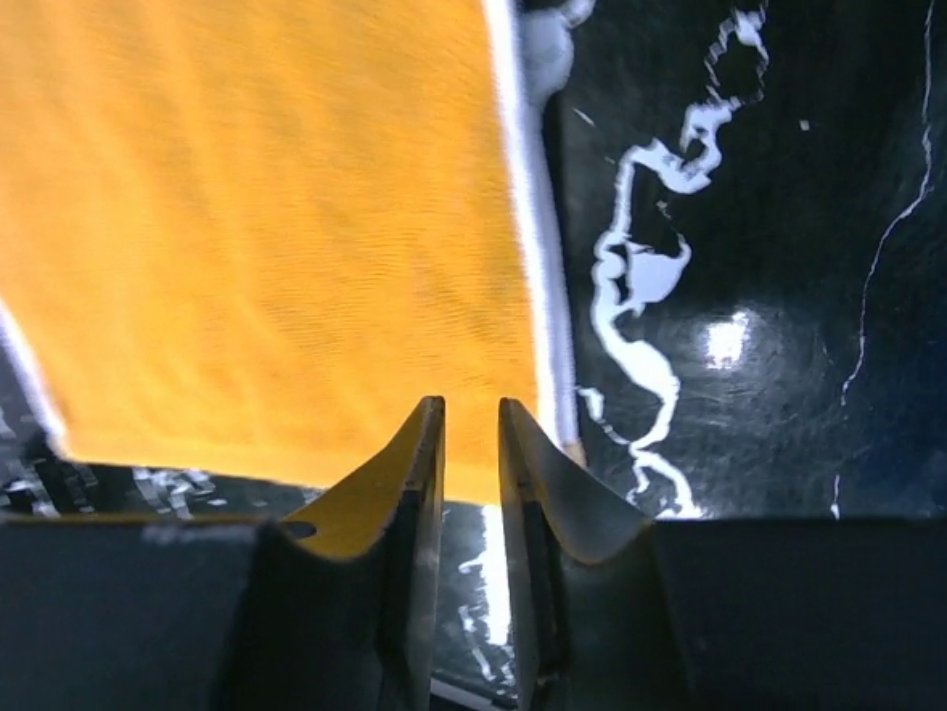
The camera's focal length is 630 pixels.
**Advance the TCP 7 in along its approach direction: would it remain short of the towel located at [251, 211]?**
no

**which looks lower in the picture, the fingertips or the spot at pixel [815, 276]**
the fingertips

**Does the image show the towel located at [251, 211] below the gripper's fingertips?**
no

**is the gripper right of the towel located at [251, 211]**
yes

